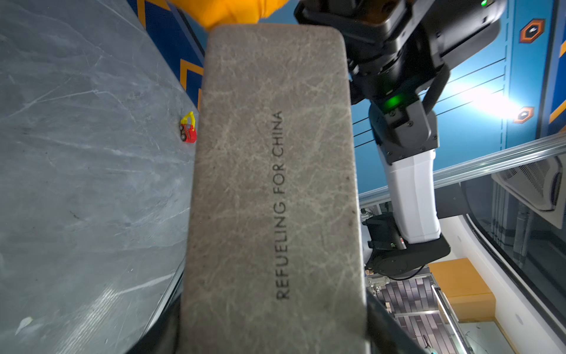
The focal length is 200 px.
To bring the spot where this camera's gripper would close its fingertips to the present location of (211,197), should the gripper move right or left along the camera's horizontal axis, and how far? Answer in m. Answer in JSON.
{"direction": "left", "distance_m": 0.025}

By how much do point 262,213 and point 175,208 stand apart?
0.383 m

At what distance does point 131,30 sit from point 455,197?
43.79 inches

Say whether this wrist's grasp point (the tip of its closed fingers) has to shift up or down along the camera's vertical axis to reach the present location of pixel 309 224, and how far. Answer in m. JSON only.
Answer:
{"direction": "up", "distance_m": 0.032}

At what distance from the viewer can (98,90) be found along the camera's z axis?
33.1 centimetres

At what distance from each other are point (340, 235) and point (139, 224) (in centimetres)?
36.0

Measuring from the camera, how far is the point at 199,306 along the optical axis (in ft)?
0.221

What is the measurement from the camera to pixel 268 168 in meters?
0.080

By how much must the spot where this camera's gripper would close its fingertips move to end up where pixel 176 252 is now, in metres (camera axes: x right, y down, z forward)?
(-0.189, 0.087, 0.278)

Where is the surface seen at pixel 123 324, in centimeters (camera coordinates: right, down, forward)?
(-20.9, 19.1, 26.9)

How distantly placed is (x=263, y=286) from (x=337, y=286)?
2.7 centimetres

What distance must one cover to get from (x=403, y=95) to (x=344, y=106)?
180mm

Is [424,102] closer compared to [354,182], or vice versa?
[354,182]

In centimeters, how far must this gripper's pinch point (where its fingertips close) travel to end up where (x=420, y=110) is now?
22.9

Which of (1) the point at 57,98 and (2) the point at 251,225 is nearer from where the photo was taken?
(2) the point at 251,225

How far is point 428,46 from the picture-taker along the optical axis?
0.189m

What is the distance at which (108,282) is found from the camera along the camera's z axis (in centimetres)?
26.8

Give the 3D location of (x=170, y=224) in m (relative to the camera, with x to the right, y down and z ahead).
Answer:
(-0.203, 0.090, 0.378)

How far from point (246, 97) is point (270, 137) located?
0.020m

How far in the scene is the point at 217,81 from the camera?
0.289ft

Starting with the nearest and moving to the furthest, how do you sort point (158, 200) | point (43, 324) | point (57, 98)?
point (43, 324) → point (57, 98) → point (158, 200)

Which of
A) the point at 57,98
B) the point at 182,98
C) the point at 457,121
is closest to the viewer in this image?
the point at 57,98

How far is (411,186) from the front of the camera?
11.16 inches

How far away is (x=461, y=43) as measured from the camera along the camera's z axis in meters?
0.186

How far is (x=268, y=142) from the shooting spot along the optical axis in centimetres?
8.3

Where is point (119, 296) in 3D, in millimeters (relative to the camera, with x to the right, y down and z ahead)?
(-218, 159, 274)

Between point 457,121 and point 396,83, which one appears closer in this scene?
point 396,83
